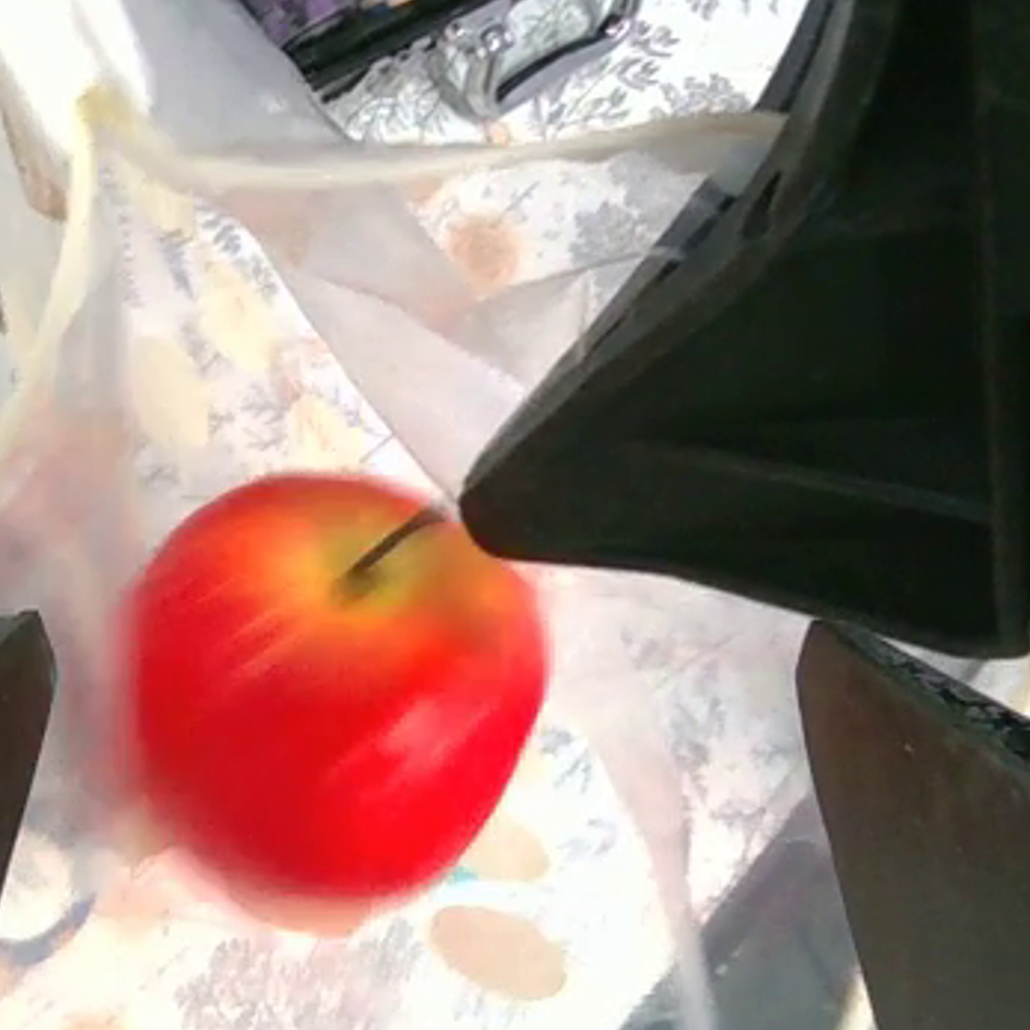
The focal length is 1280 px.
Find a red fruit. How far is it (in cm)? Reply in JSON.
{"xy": [339, 636], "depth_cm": 21.8}
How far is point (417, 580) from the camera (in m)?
0.23
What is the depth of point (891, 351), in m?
0.14
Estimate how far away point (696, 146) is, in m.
0.17
